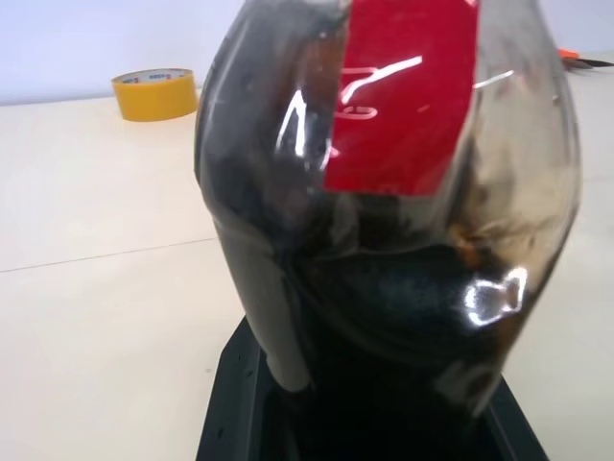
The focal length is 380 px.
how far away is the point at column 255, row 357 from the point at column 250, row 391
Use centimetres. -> 0.6 cm
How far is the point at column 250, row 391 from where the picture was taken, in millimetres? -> 61 mm
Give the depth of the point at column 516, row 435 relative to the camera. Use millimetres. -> 61 mm
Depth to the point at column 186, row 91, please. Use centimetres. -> 41.5 cm
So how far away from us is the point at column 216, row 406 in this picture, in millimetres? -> 64 mm
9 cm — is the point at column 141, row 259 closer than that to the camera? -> no
